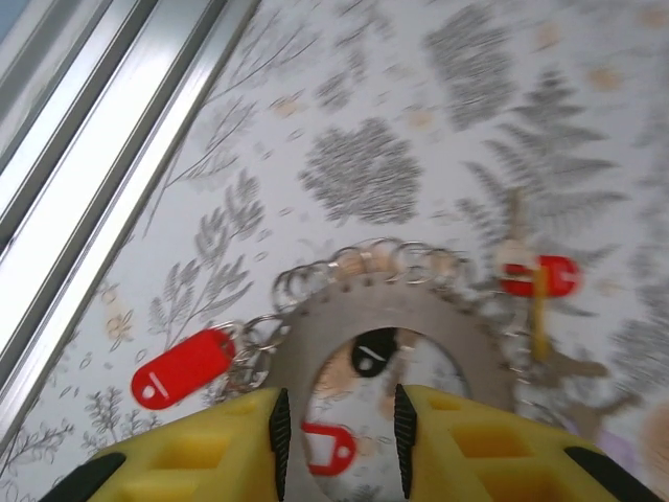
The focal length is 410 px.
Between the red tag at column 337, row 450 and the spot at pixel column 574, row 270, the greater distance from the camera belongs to the spot at pixel column 574, row 270.
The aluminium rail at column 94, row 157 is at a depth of 19 centimetres.
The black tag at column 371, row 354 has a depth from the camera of 20 centimetres.
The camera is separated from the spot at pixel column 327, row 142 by 21 centimetres.
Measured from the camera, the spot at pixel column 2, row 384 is 17 centimetres away.
